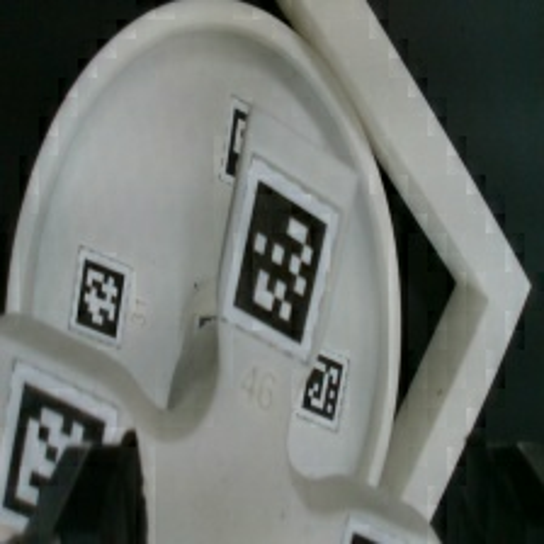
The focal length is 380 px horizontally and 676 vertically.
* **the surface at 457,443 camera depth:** 0.213 meters.
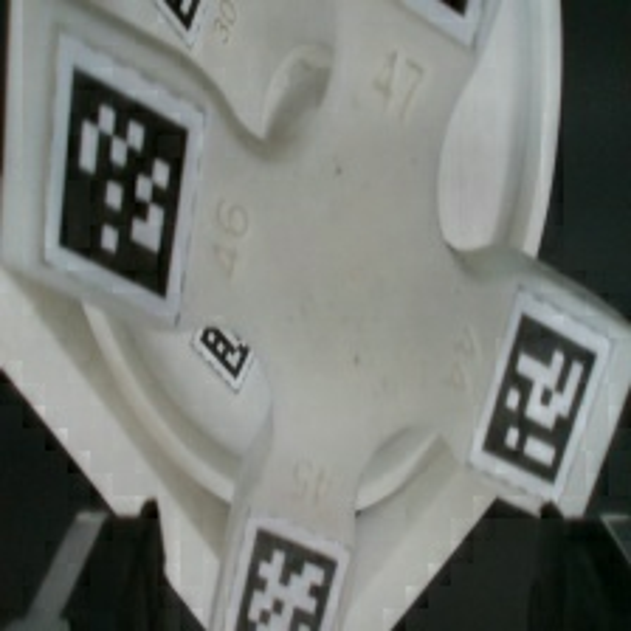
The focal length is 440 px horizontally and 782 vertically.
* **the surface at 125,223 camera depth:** 0.083 meters.
